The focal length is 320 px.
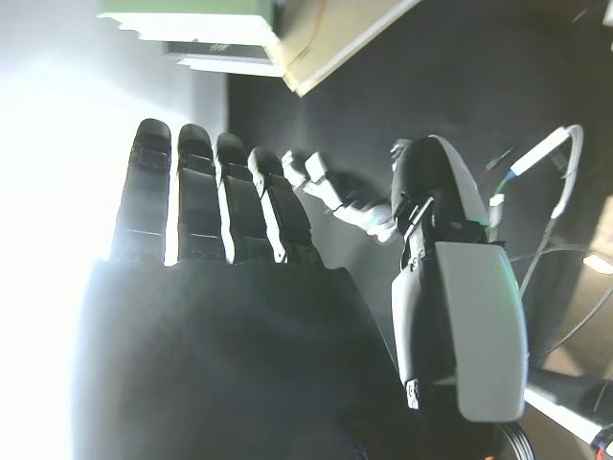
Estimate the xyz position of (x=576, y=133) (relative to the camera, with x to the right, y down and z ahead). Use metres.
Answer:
(0.461, -0.211, 0.550)

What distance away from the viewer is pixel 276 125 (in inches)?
32.62

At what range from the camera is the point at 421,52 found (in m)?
0.770

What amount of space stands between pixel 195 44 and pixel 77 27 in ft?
0.649

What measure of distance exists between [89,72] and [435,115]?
28.47 inches

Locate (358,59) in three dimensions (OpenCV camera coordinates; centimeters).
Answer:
(10.5, -47.7, 78.2)

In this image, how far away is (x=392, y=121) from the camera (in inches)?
31.74

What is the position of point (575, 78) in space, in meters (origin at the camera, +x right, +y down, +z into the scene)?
(0.605, -0.408, 0.719)

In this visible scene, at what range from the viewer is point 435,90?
78.5 centimetres

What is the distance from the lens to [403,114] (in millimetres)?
801

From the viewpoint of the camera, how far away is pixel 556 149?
0.568 m

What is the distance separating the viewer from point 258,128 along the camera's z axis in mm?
837

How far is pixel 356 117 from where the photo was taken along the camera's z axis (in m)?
0.809

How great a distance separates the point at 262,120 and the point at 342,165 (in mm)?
238

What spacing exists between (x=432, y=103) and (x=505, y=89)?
17.2 cm

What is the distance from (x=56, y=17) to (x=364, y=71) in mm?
621

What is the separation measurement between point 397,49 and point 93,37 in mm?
644

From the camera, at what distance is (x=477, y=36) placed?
748 millimetres
